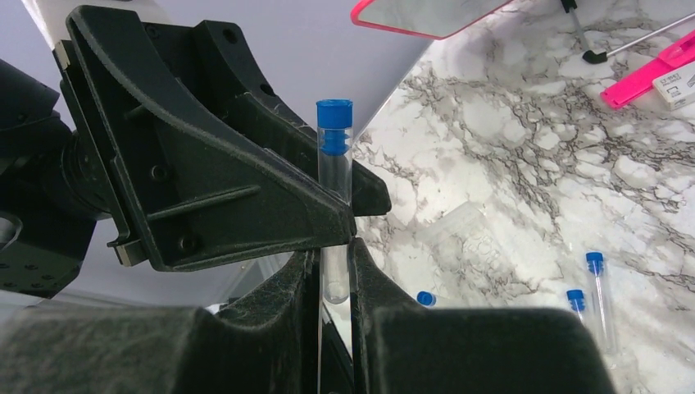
Distance from the spot at pixel x=60, y=258 to the spot at pixel x=309, y=231 (metres)? Use a full sentence. Answer: The actual distance between the spot at pixel x=309, y=231 and the spot at pixel x=60, y=258 is close to 0.189 m.
Which is further off, the spot at pixel x=309, y=231 or the spot at pixel x=350, y=93? Use a full sentence. Answer: When the spot at pixel x=309, y=231 and the spot at pixel x=350, y=93 are compared by camera distance, the farther is the spot at pixel x=350, y=93.
I'd like the distance from the camera to the spot at pixel x=60, y=258. Report lengths in metres. Use a full sentence. Answer: From the viewpoint of this photo, the spot at pixel x=60, y=258 is 0.213 m away.
Along the viewing direction, how far away is the spot at pixel x=247, y=93 (metres)? Use a full sentence. Answer: The camera's distance to the spot at pixel x=247, y=93 comes out to 0.152 m.
Next: depth of the spot at pixel x=334, y=337 minus depth of the spot at pixel x=354, y=227. Report lengths in metres. Use a full sentence. Answer: The spot at pixel x=334, y=337 sits deeper in the scene than the spot at pixel x=354, y=227, by 0.381 m.
please estimate depth for the spot at pixel x=440, y=20
Report lengths in metres. Use a full sentence. Answer: The camera depth at the spot at pixel x=440, y=20 is 0.401 m.
